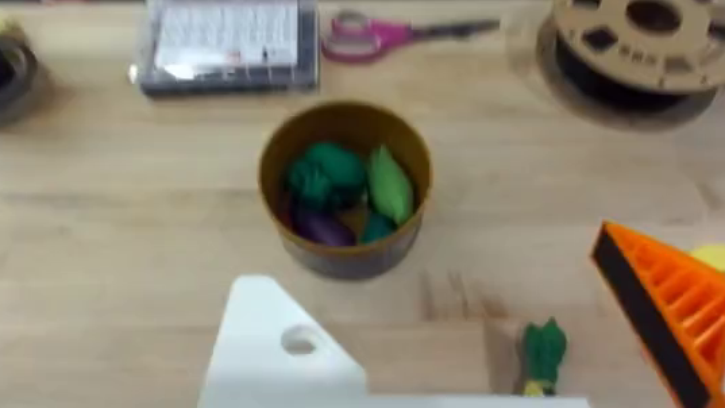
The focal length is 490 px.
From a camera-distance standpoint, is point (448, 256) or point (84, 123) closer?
point (448, 256)

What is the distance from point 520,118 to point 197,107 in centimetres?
35.2

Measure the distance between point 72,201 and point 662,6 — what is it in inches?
25.17

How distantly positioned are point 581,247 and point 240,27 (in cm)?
42.7

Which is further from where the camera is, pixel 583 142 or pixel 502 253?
pixel 583 142

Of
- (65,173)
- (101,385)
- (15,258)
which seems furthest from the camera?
(65,173)

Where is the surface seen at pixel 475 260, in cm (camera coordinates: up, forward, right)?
(-5.2, 45.6, 10.6)

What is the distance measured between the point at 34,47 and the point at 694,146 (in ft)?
2.459

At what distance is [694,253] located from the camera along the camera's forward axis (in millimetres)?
442

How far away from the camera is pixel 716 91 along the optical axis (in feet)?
1.787

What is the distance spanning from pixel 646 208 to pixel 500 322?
0.191 meters

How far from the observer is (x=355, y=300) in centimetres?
44.0

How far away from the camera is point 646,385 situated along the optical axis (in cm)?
40.3

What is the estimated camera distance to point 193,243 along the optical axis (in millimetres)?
471

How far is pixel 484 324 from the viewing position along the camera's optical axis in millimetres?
428

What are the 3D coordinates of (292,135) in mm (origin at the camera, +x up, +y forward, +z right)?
(60, 437, -62)

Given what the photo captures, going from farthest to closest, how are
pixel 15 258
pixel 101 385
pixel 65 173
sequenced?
pixel 65 173 → pixel 15 258 → pixel 101 385

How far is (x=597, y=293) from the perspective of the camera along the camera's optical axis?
0.440 m

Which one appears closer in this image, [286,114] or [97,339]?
[97,339]

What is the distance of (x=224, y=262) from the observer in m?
0.460

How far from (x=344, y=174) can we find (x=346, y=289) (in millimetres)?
105

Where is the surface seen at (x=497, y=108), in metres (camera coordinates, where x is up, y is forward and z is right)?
(0.103, 0.539, 0.147)

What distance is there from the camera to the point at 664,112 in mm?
530
